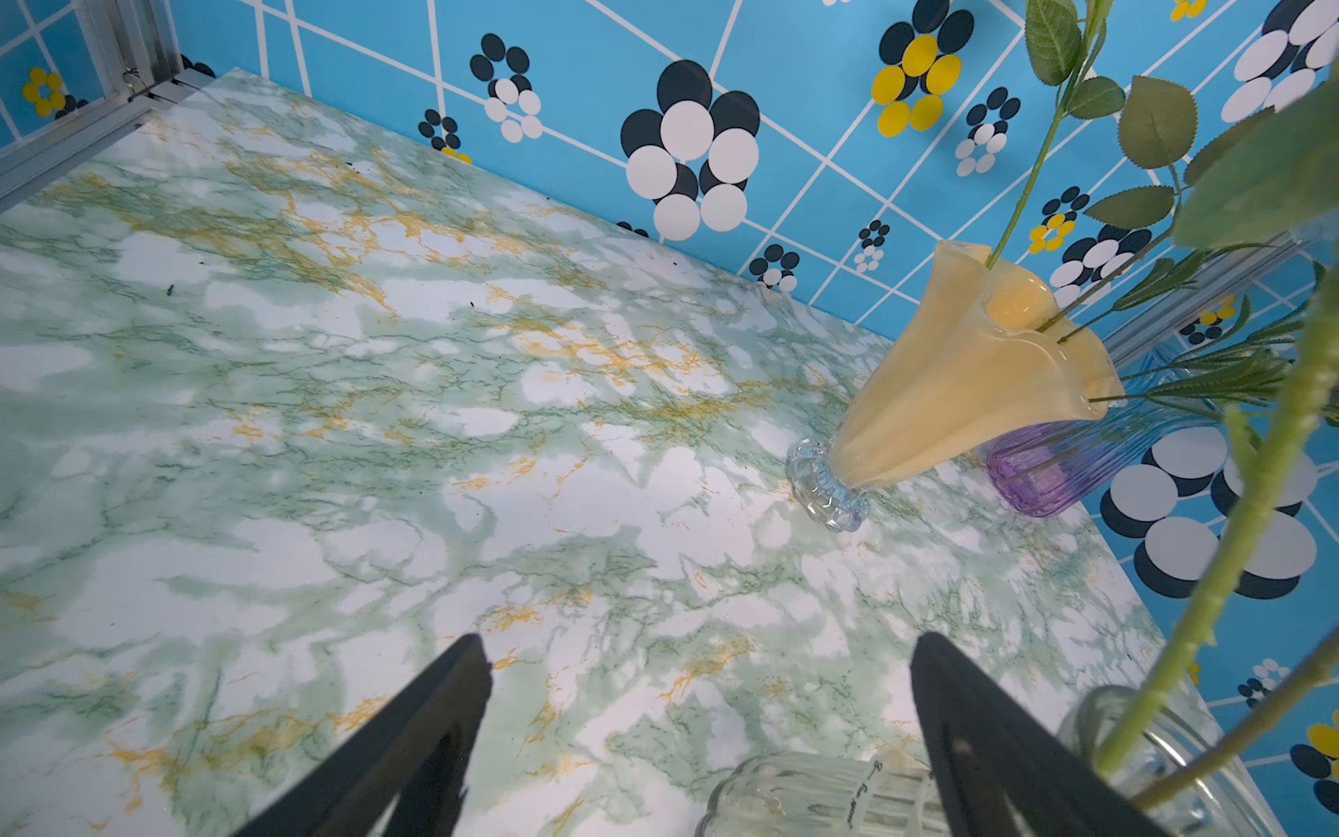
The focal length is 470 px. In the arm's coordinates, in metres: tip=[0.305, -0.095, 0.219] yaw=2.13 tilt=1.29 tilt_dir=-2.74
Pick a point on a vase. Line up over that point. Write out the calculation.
Vase: at (973, 376)
Where the gripper would land: (494, 791)
Error right in the picture ≈ 0.204 m
Error up in the picture ≈ 0.183 m
Picture right, in the arm's axes = (cos(yaw), sin(yaw)) = (cos(2.13), sin(2.13)) = (-0.531, 0.848)
Picture up, in the arm's axes = (-sin(yaw), cos(yaw)) = (-0.848, -0.531)
Move = error right * picture right + error up * picture up = 0.204 * (-0.531, 0.848) + 0.183 * (-0.848, -0.531) = (-0.264, 0.076) m
Goal = tip + move = (0.305, -0.095) + (-0.264, 0.076) = (0.041, -0.019) m
Distance to move = sqrt((-0.264)^2 + 0.076^2) = 0.275 m
Lined up to begin with (within 0.02 m)? 0.275 >= 0.02, so no
